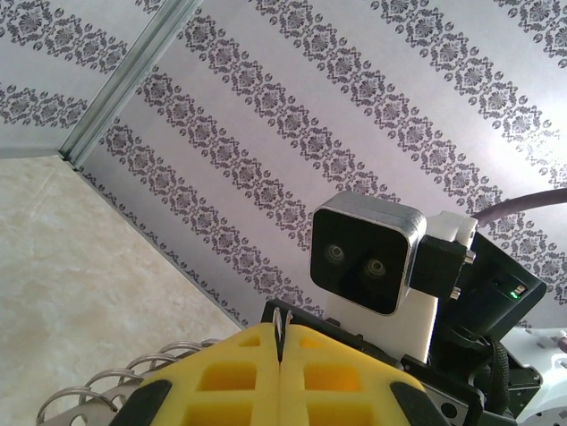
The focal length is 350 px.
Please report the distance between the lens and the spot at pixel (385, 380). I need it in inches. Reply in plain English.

The spot at pixel (385, 380) has a depth from the camera of 2.5in.

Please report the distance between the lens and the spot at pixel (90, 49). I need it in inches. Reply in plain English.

The spot at pixel (90, 49) has a depth from the camera of 22.5in.

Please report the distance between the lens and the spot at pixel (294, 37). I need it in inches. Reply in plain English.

The spot at pixel (294, 37) has a depth from the camera of 25.0in.

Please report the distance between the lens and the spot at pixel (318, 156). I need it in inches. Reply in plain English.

The spot at pixel (318, 156) has a depth from the camera of 26.4in.

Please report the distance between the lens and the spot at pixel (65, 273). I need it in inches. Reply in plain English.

The spot at pixel (65, 273) has a depth from the camera of 17.9in.

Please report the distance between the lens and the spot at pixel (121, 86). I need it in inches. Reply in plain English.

The spot at pixel (121, 86) has a depth from the camera of 26.4in.

